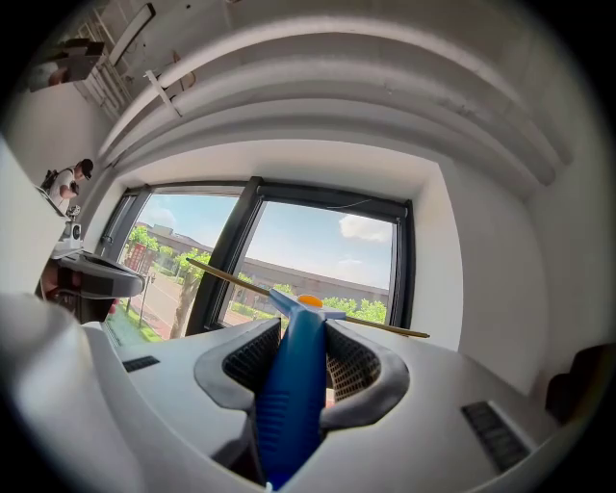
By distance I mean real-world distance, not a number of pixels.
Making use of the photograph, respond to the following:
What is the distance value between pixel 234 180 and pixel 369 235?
926 mm

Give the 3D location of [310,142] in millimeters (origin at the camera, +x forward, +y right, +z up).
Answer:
(529, 18, 449)

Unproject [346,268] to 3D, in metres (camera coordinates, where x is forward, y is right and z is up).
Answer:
(0.667, 0.194, -0.093)

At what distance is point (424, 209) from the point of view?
502 millimetres

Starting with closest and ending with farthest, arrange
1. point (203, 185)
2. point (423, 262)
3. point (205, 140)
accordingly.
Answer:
point (423, 262), point (205, 140), point (203, 185)

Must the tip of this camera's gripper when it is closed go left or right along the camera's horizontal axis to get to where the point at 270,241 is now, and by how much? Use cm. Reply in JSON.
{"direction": "left", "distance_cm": 17.9}

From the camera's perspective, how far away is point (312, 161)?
624 millimetres

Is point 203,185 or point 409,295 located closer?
point 409,295

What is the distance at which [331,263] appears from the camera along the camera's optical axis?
68.1 centimetres

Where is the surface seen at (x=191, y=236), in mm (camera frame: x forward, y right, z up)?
(865, -815, 87)

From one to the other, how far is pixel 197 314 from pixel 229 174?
849mm

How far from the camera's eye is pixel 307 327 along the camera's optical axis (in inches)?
3.62

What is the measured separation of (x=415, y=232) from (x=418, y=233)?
0.028 m

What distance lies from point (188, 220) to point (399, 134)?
145.2 cm

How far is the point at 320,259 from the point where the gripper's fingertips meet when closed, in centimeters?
59.1

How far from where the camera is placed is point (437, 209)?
415mm

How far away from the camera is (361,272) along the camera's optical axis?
65.5cm

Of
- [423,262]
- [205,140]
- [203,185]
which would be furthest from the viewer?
[203,185]

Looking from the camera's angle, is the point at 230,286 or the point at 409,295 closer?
the point at 409,295

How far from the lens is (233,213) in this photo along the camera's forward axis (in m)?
0.735

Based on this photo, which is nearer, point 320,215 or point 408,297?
point 408,297

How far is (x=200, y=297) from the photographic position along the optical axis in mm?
598

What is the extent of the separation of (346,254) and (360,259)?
70mm

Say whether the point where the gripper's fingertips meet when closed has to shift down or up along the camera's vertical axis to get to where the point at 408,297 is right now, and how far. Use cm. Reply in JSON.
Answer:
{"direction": "down", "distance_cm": 14.3}

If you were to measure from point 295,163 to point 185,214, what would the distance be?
97.7 centimetres

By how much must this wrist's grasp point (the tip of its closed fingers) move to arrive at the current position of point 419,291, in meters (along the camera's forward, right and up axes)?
(0.349, 0.437, -0.109)

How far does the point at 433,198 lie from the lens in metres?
0.441
